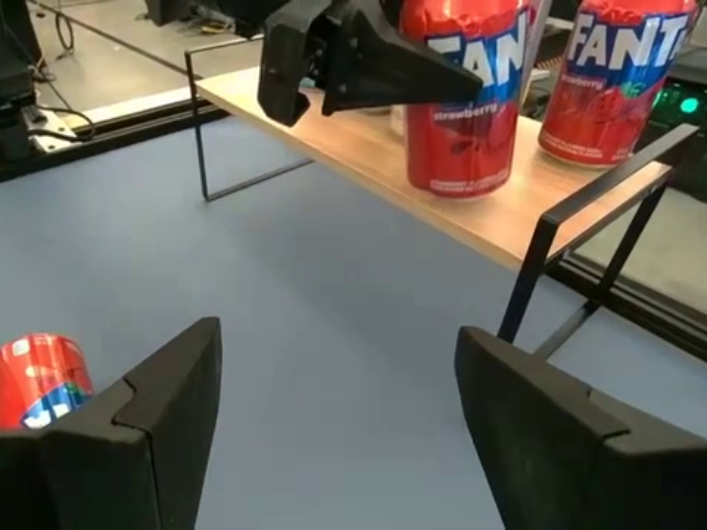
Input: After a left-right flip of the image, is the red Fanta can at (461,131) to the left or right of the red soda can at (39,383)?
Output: left
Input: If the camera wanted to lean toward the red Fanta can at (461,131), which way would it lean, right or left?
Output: right
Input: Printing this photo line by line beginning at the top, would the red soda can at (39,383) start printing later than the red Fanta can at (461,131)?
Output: yes
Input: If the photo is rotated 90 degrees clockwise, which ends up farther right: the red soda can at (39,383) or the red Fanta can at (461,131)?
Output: the red Fanta can
